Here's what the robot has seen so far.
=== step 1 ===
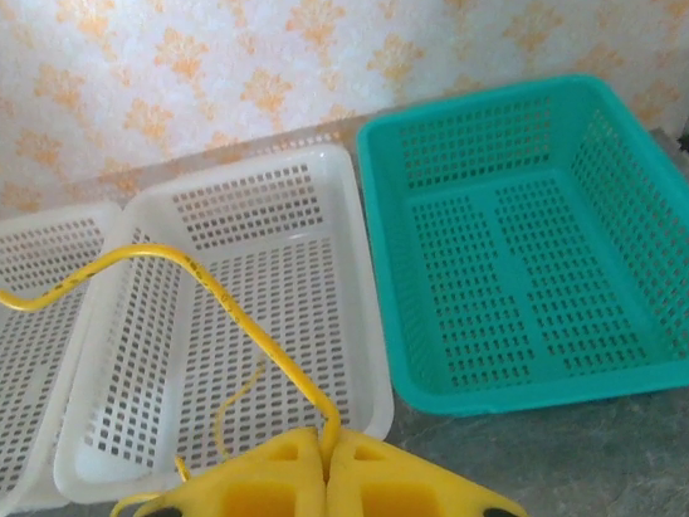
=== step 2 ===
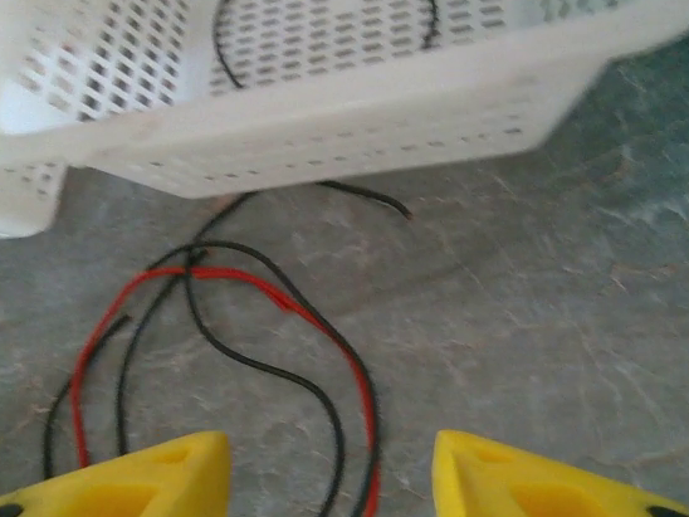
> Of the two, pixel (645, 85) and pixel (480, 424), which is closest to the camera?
Pixel (480, 424).
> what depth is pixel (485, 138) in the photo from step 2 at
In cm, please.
20.3 cm.
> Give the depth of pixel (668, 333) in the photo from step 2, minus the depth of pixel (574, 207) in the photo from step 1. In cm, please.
-35.7 cm.
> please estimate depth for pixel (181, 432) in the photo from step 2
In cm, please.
22.6 cm.
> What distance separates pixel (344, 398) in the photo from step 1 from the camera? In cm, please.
45.7 cm.
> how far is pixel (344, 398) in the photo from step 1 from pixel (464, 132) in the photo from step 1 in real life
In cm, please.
32.2 cm.
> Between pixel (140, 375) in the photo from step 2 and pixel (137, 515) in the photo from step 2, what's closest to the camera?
Pixel (137, 515) in the photo from step 2.
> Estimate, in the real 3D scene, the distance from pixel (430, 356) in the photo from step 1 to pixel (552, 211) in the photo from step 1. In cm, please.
22.6 cm.
